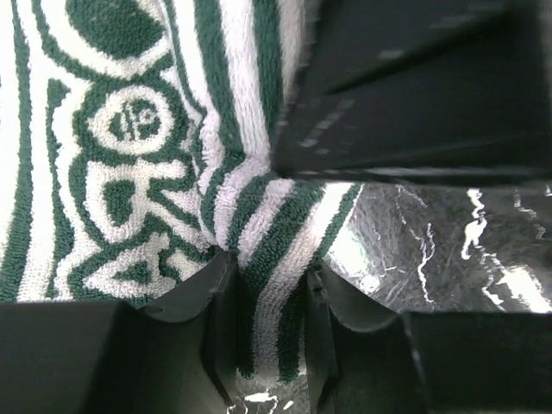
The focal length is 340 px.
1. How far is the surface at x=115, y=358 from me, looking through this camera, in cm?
3.1
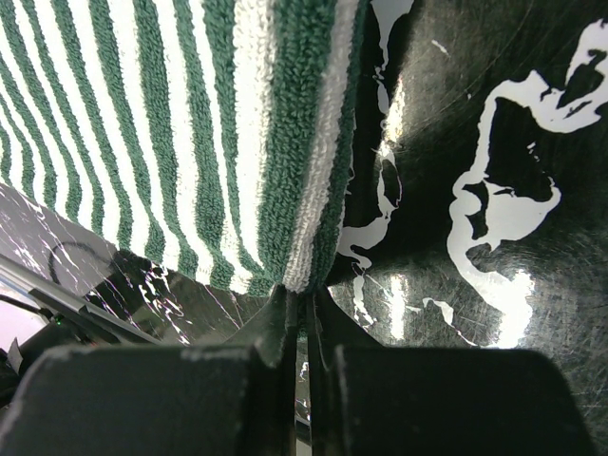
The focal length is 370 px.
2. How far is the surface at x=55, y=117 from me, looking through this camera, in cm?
16.0
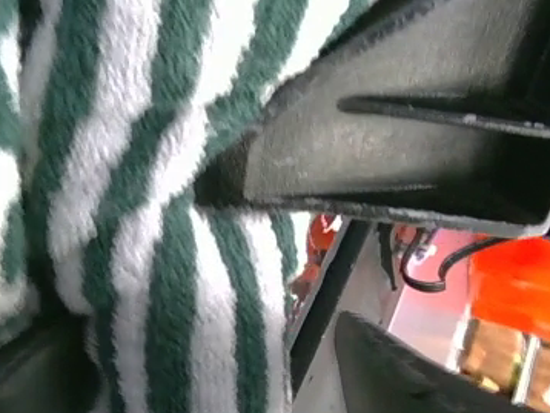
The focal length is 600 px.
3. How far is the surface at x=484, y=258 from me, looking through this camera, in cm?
78.9
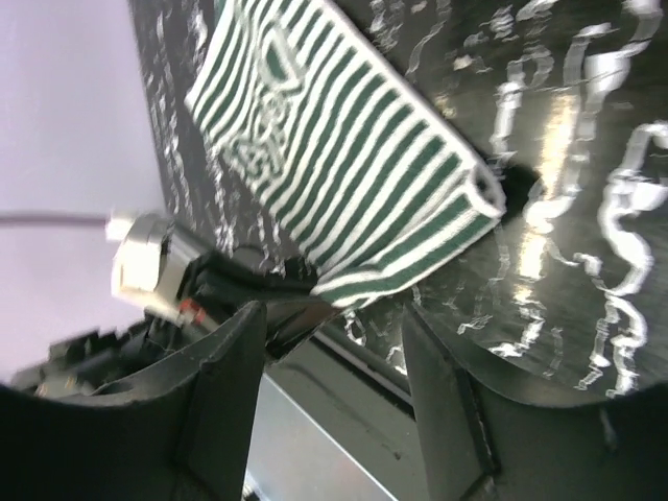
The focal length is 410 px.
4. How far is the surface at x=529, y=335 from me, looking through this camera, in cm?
26.4
